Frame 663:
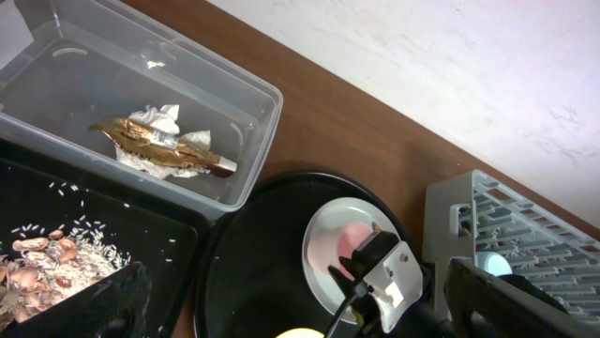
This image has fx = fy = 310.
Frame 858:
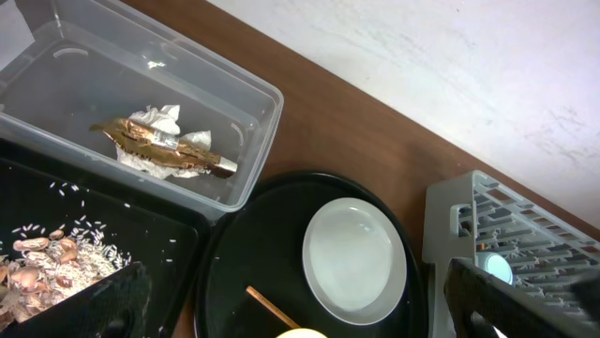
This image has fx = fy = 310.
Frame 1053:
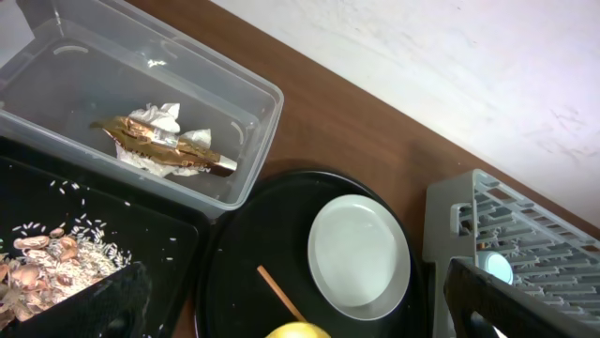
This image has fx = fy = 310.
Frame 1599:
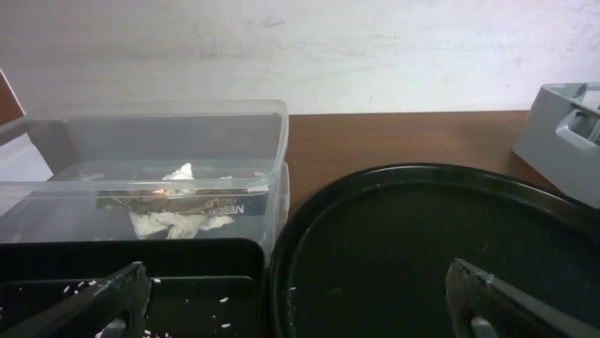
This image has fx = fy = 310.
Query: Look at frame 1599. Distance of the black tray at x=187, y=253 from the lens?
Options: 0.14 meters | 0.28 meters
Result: 0.28 meters
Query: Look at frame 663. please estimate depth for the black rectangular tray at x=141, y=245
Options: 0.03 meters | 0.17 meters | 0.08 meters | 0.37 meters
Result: 0.37 meters
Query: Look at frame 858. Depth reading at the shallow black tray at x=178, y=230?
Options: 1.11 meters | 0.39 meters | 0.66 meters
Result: 0.39 meters
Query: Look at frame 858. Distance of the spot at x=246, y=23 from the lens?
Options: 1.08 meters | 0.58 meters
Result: 0.58 meters
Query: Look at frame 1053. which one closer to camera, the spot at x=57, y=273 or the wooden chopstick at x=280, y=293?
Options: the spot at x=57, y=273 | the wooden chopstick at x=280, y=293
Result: the spot at x=57, y=273
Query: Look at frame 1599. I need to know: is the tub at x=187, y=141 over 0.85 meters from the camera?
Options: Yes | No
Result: No
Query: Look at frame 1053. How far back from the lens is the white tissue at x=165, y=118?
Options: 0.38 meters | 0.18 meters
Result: 0.38 meters
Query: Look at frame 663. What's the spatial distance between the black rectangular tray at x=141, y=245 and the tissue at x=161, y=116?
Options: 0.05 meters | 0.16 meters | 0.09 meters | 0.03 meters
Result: 0.16 meters
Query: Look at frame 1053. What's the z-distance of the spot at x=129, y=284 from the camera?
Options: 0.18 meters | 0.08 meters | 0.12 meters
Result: 0.08 meters
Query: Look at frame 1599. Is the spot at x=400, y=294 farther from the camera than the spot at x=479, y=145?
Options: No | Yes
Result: No
